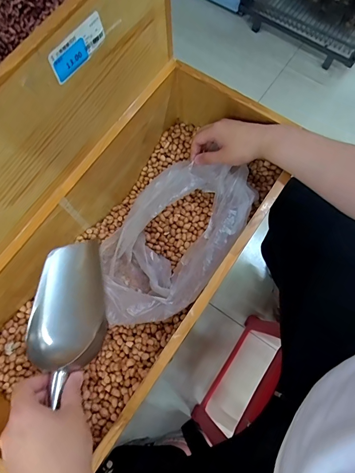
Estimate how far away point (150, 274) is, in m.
0.493
